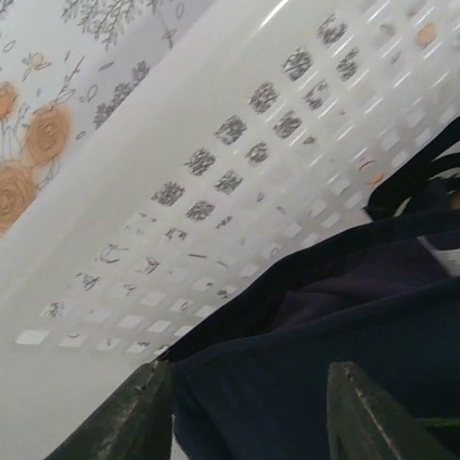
How far apart are the fingertips and the navy cloth at (449, 341)? -> The distance from the fingertips to the navy cloth at (449, 341) is 5.6 cm.
Compute the x-y correction (tool frame, no approach) needed to point the gripper at the white slotted plastic basket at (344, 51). -> The horizontal and vertical correction to target the white slotted plastic basket is 2.2 cm to the right and 6.0 cm up.
By how much should the gripper move forward to bring its tips level with the white slotted plastic basket? -> The axial distance from the jaws to the white slotted plastic basket is 4.5 cm.
